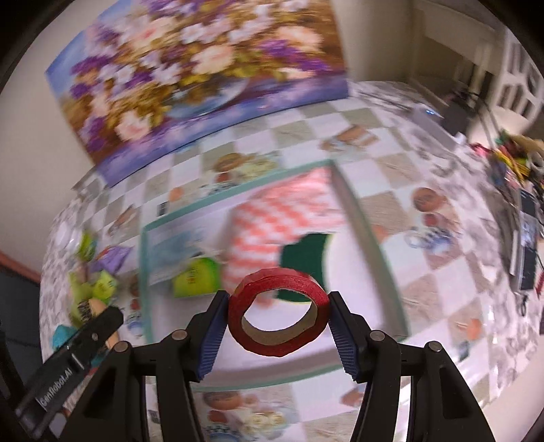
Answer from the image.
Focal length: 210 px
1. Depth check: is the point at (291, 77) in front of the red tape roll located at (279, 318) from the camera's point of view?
No
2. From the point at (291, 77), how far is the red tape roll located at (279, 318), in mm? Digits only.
395
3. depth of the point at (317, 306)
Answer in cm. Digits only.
10.5
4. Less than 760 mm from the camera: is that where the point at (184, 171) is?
Yes
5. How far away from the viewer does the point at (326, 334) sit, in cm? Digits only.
20.1
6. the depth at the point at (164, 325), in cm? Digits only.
23.5
